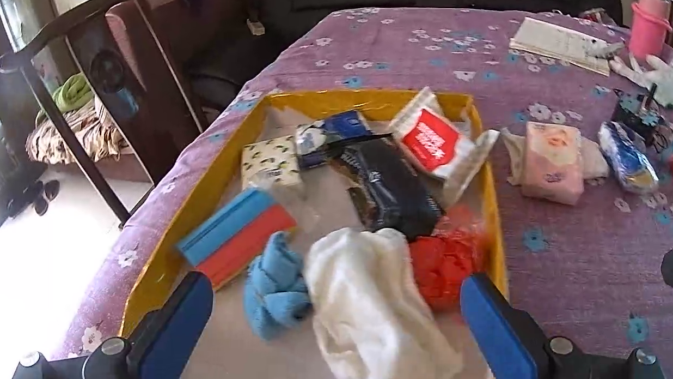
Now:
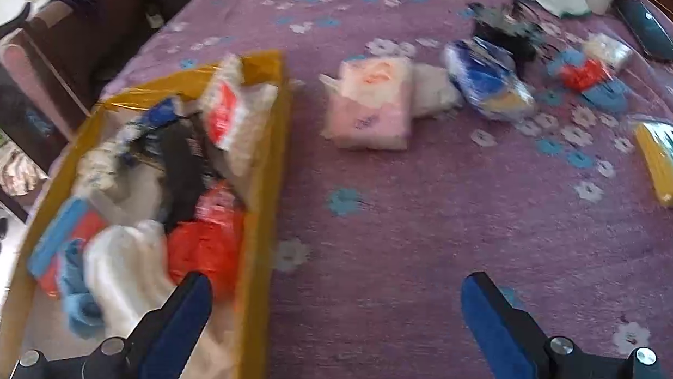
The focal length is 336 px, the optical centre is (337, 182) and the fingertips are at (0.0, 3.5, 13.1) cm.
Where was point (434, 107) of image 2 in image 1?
[593, 174]
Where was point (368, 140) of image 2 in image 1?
[554, 193]
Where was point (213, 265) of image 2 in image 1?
[460, 279]
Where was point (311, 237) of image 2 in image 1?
[511, 265]
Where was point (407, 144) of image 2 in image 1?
[576, 201]
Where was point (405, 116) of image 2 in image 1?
[581, 178]
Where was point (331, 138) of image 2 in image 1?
[519, 185]
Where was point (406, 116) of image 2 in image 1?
[581, 178]
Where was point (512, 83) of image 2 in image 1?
[645, 165]
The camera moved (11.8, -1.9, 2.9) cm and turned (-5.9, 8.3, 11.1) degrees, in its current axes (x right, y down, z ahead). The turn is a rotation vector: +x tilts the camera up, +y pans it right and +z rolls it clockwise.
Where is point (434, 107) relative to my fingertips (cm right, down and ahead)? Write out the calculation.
Match in image 1: (593, 174)
Lens distortion: too large to triangulate
Depth by eye ≈ 24.5 cm
Right of the camera ≈ 7.4 cm
Down from the camera ≈ -5.7 cm
From the fingertips = (right, down, depth) - fingertips = (7.4, -5.7, 24.5) - (0.0, 3.5, 13.1) = (7.4, -9.2, 11.4) cm
Would the fingertips close on that exact spot? no
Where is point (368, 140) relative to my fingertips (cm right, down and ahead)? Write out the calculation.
Match in image 1: (554, 193)
Lens distortion: too large to triangulate
Depth by eye ≈ 23.0 cm
Right of the camera = (x - centre x) * depth / focal length = (368 - 337) * 23.0 / 336 = 2.1 cm
Down from the camera = (y - centre y) * depth / focal length = (140 - 182) * 23.0 / 336 = -2.9 cm
From the fingertips = (right, down, depth) - fingertips = (2.1, -2.9, 23.0) - (0.0, 3.5, 13.1) = (2.1, -6.4, 9.9) cm
Would the fingertips close on that exact spot? no
